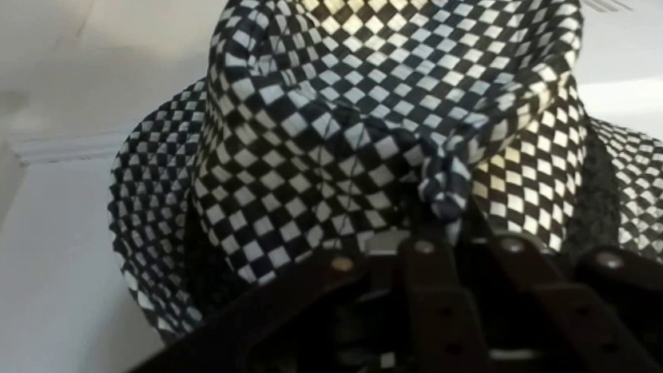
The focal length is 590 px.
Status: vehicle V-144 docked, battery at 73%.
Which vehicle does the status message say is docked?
V-144

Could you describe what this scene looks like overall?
A woven hat with a dark and light checkered pattern fills much of the view, set against a pale background. Dark gripper parts reach in from the bottom edge, close to the hat.

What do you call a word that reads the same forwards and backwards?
A palindrome

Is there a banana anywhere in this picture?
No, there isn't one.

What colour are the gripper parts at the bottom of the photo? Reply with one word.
Black

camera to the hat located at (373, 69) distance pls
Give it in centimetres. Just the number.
21.9

